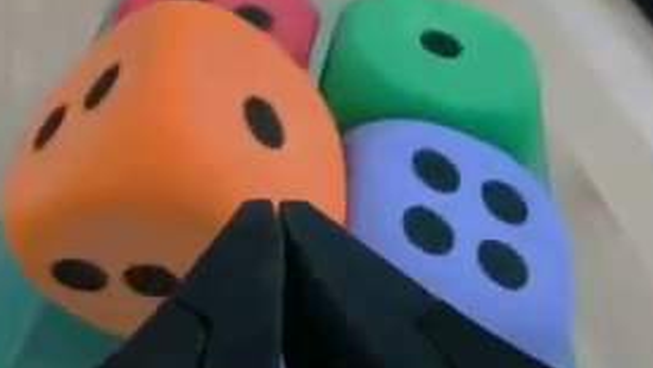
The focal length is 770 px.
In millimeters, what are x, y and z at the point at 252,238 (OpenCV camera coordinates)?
(-9, 6, 93)

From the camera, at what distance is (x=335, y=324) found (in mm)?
78

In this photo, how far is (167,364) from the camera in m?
0.064

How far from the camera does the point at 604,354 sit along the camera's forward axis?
1.130 ft

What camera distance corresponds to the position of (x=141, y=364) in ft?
0.209

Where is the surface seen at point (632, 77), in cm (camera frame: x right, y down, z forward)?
(17.5, -6.3, 48.2)

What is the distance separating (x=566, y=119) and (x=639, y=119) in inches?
1.81

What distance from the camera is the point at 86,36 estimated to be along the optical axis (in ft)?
1.278

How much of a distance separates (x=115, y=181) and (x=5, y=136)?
235 mm

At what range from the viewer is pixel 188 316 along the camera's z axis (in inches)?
2.85

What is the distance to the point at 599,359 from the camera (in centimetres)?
34.3

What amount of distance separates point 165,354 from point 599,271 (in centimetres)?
34.0

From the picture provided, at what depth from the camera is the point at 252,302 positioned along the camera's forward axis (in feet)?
0.250

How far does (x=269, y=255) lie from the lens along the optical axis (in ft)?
0.290

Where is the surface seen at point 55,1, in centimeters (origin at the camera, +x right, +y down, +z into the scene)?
(-14.6, -9.8, 40.1)
